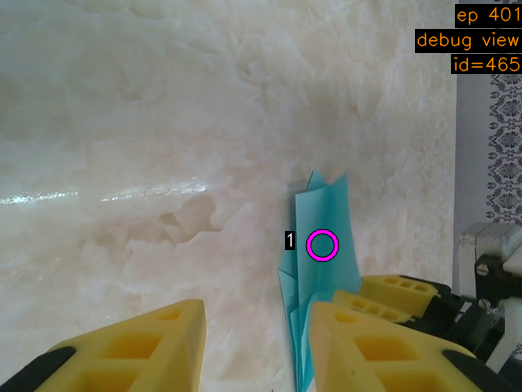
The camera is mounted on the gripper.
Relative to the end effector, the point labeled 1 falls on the right.
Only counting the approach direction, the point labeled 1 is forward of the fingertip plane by 181 mm.
